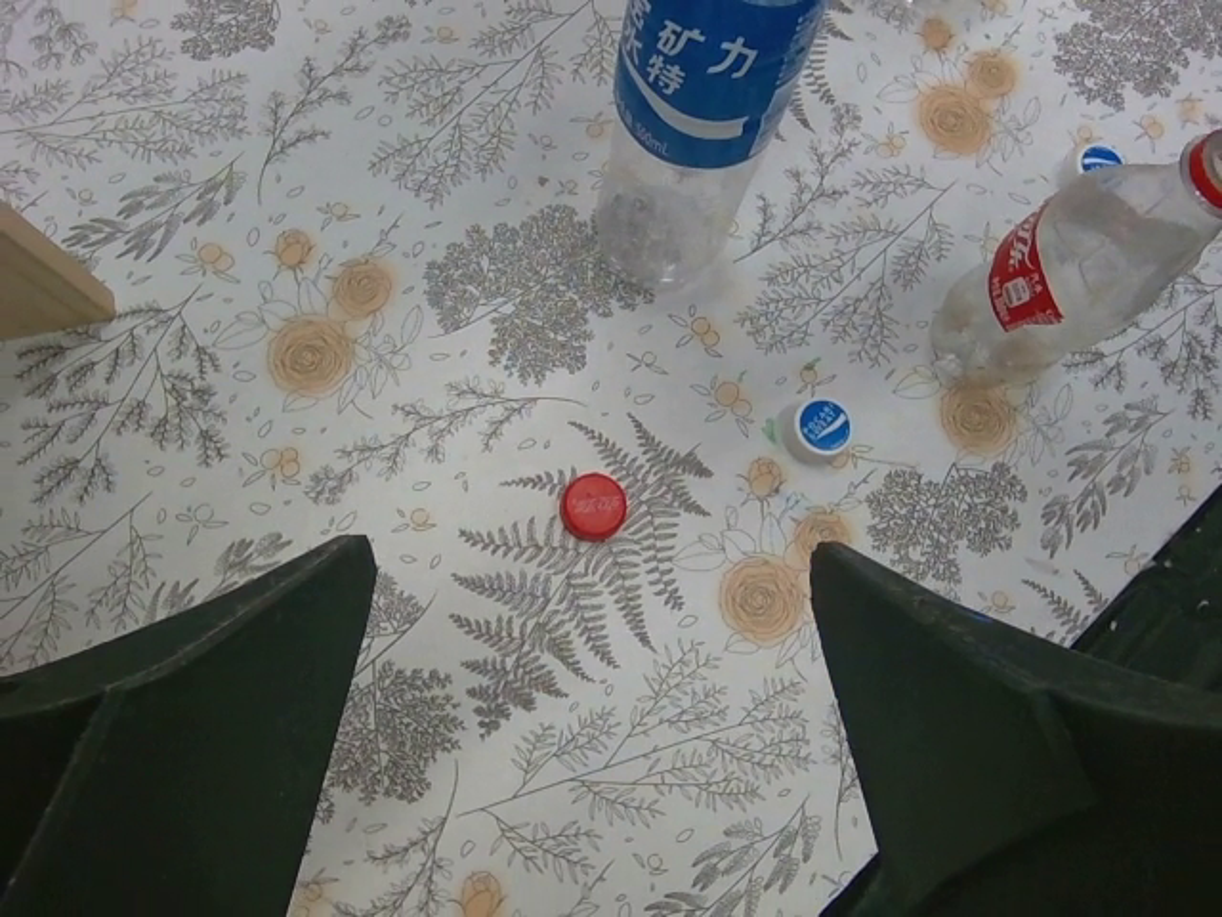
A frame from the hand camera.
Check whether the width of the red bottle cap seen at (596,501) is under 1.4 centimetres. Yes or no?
no
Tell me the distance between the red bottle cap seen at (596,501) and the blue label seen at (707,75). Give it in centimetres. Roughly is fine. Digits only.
17
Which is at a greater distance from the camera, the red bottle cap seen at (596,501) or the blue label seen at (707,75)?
red bottle cap
